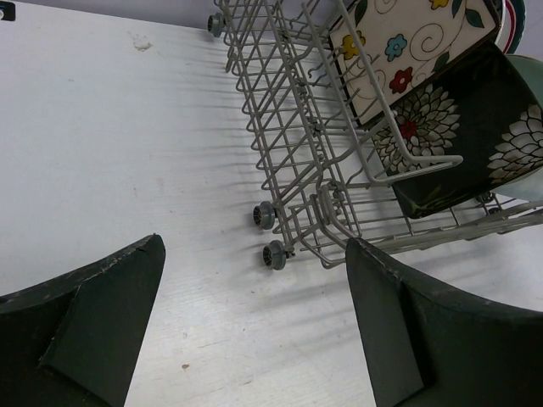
Depth to the spot at pixel (310, 190), please. (Unit: centimeters) about 47.2 cm
How far away does the spot at pixel (485, 27) sit from the point where this was shot? (Unit: centimeters) about 38.1 cm
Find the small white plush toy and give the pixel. I can't answer that: there isn't a small white plush toy in the photo.
How far back from the lens is the cream floral plate? (Unit: centimeters) about 47.5 cm
